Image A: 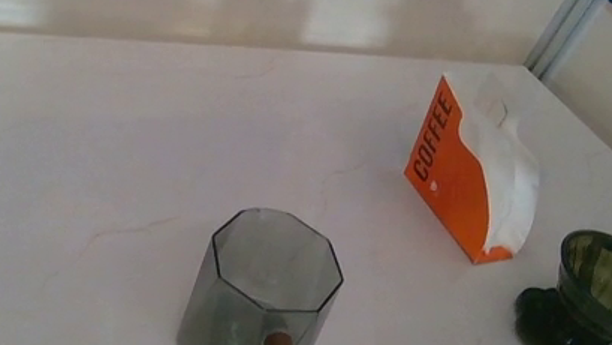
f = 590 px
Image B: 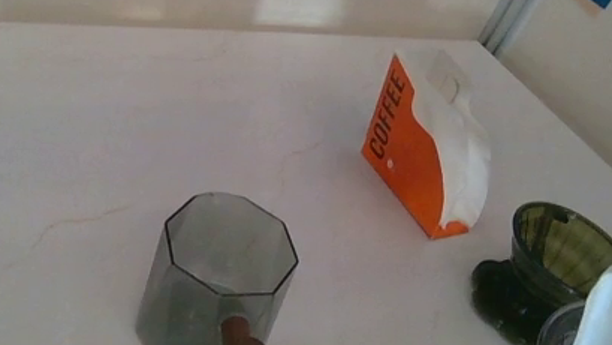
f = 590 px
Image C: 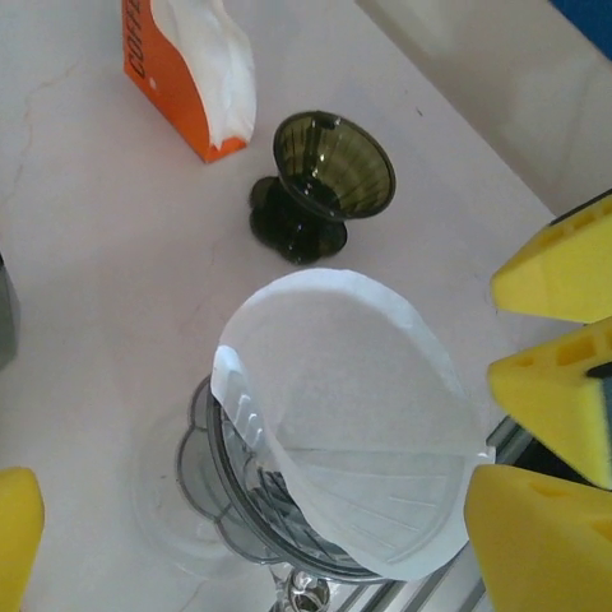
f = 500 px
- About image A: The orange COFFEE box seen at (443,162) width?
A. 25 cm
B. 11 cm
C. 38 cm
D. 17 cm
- B
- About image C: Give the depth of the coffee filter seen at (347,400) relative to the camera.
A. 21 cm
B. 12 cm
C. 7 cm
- A
